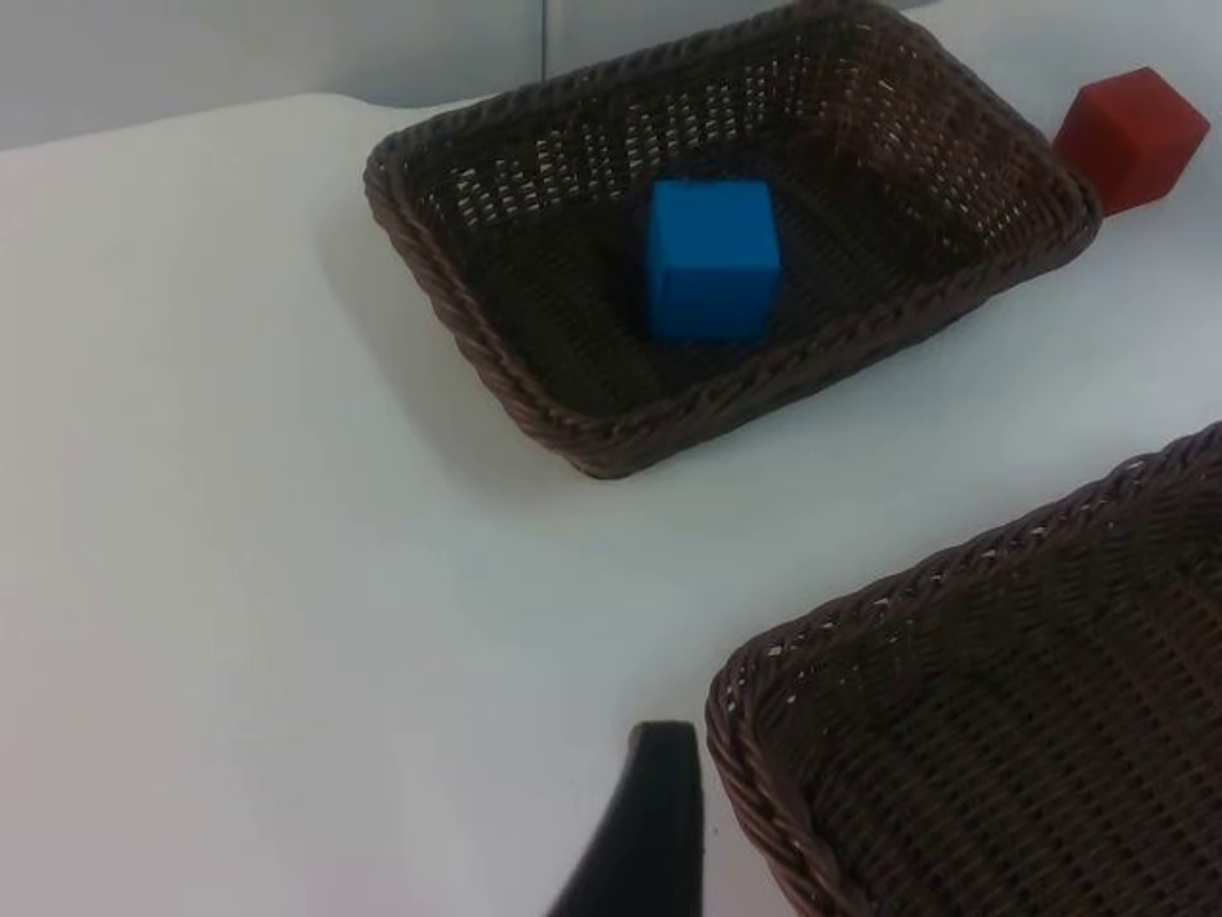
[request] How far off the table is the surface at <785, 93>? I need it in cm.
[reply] 3.9 cm
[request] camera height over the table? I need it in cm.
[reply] 41.9 cm
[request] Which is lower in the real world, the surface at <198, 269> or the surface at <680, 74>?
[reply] The surface at <198, 269>
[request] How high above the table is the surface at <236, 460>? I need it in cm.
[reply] 0.0 cm
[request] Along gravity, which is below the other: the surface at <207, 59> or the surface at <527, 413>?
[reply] The surface at <207, 59>
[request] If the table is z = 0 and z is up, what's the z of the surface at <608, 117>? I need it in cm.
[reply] 5.8 cm
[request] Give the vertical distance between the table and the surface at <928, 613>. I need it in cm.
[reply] 5.6 cm
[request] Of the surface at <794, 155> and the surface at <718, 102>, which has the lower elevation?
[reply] The surface at <794, 155>
